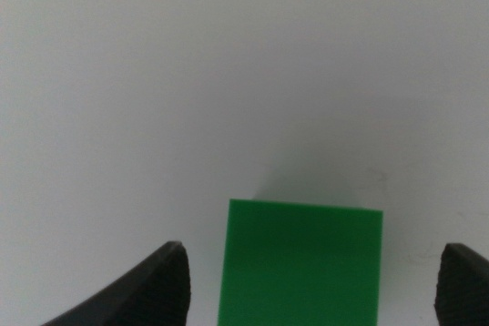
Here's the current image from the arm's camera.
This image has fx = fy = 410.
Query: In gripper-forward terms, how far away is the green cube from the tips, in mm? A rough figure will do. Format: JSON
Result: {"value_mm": 21}
